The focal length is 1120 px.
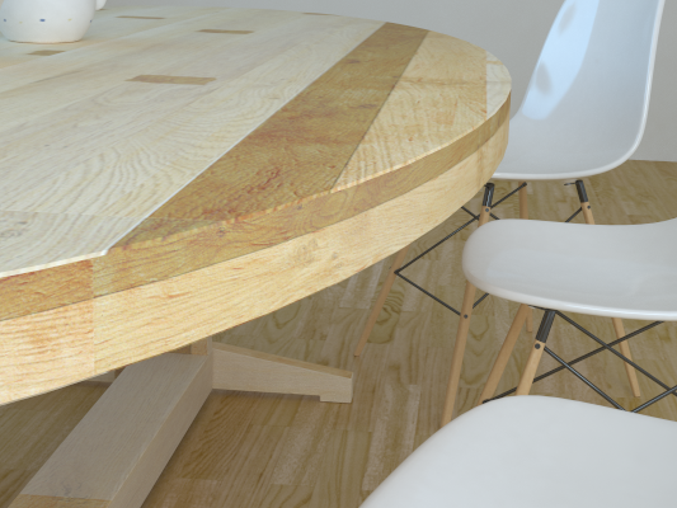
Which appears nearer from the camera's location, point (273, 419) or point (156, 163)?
point (156, 163)

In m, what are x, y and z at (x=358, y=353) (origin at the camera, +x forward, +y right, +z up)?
(2.47, 0.05, -0.21)

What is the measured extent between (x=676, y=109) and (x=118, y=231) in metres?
4.32

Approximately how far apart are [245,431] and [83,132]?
1.25 m

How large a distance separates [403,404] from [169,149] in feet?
4.69

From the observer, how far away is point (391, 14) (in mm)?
4672

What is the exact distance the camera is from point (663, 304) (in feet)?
4.55

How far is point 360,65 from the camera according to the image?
1.46 m

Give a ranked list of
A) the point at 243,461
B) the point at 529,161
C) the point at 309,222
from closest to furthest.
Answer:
the point at 309,222
the point at 243,461
the point at 529,161

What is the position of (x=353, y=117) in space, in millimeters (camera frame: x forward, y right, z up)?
(1042, 14, 127)

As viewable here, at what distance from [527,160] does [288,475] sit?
0.82 metres

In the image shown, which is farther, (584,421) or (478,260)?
(478,260)

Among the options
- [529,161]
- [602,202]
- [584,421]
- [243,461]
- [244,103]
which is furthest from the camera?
[602,202]

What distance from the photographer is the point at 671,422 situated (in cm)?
102

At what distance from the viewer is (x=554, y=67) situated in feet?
7.90

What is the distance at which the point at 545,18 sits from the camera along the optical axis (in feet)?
15.1

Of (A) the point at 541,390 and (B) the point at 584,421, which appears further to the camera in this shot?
(A) the point at 541,390

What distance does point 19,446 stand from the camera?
2034mm

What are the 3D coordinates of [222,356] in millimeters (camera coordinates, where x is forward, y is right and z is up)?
(2232, -223, -195)

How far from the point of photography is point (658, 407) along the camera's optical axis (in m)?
2.23

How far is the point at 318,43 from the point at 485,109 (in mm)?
669

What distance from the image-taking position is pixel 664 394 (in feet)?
4.69

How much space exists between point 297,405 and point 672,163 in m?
2.93
